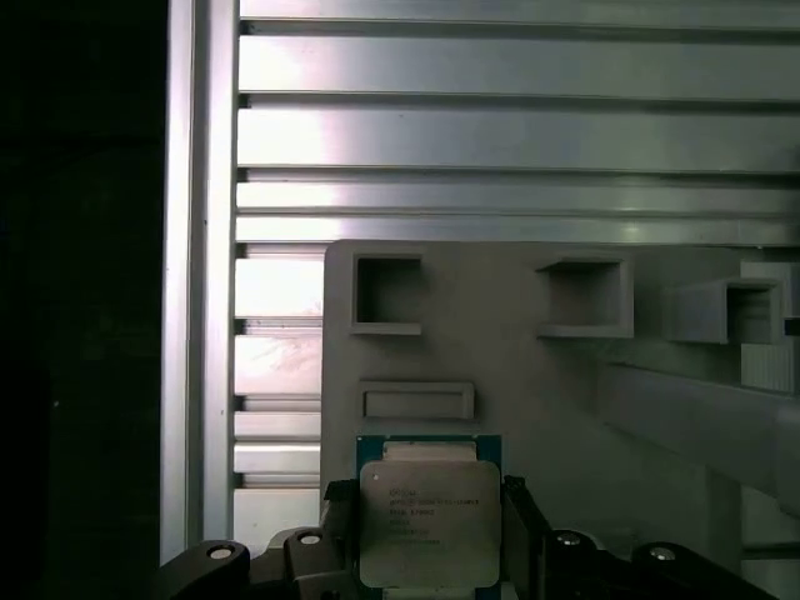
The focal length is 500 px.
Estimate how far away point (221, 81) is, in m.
0.261
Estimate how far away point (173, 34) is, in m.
0.261
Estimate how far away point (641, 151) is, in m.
0.266
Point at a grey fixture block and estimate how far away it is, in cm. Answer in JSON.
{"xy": [738, 309], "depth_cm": 23.7}
